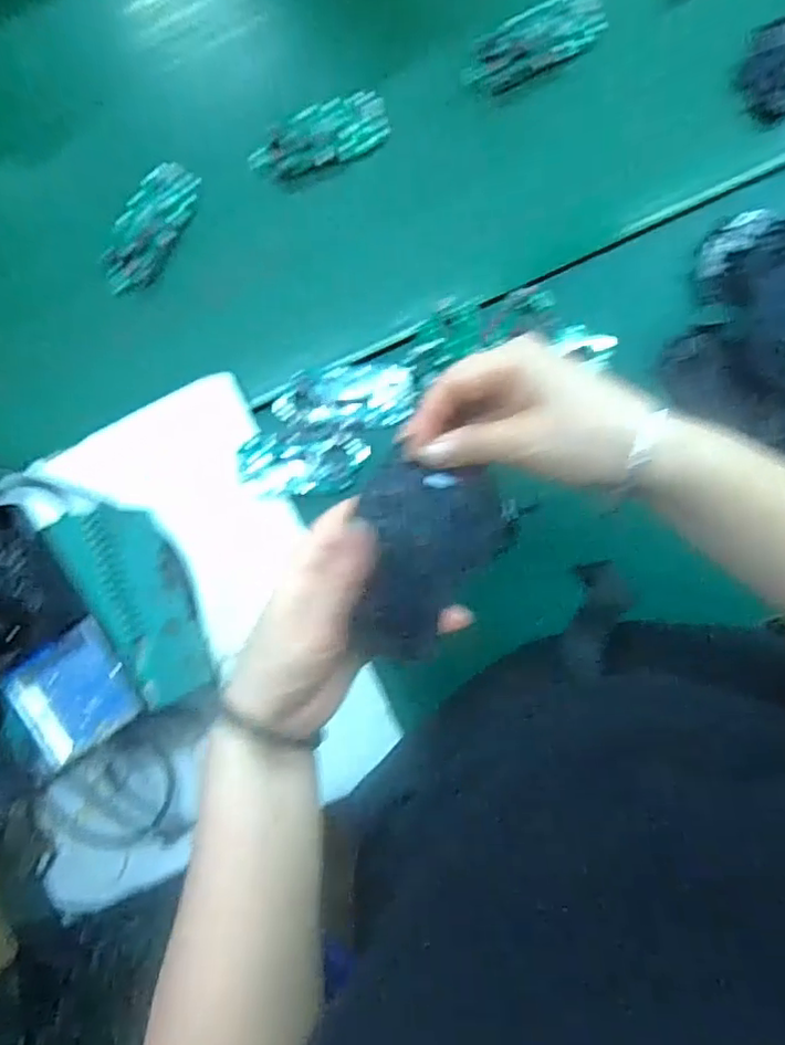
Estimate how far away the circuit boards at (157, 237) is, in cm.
54.1
